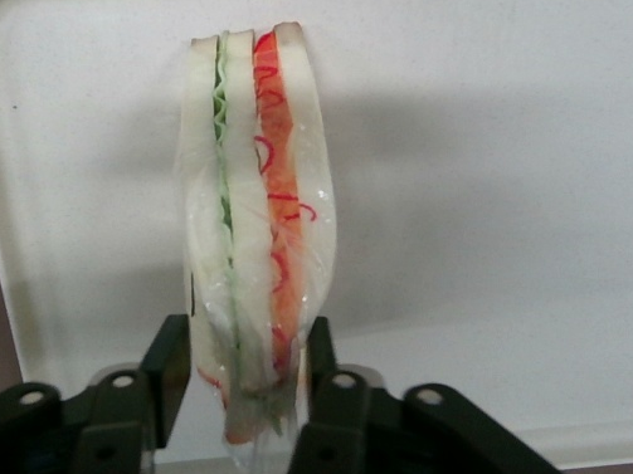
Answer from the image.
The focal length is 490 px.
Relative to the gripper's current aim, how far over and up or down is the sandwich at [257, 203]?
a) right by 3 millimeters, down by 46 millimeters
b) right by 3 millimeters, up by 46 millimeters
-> b
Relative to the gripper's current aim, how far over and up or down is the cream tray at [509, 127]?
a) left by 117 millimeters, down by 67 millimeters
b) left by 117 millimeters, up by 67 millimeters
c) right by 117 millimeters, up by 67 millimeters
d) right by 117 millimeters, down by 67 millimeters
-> c
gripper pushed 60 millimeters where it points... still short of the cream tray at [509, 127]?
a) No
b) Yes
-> b
